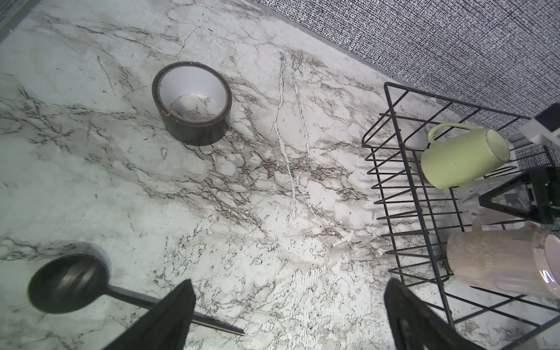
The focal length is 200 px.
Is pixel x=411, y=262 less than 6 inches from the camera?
nope
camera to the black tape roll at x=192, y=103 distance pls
Maybe 11.8 inches.
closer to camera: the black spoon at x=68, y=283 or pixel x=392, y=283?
Pixel x=392, y=283, it seems.
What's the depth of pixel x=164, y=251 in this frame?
9.3 inches, roughly.
